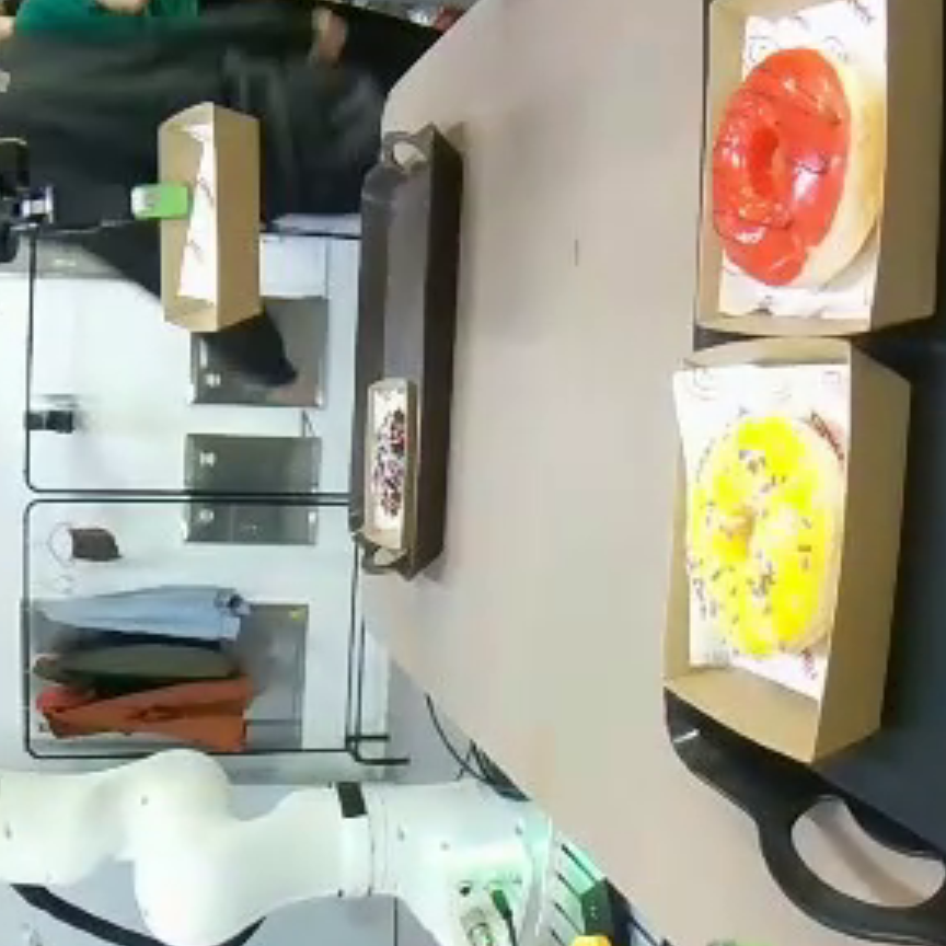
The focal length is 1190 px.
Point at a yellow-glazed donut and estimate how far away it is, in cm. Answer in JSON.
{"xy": [763, 497], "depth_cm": 41.8}
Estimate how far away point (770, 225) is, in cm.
40.2
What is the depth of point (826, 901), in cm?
38.0
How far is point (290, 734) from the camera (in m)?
4.63
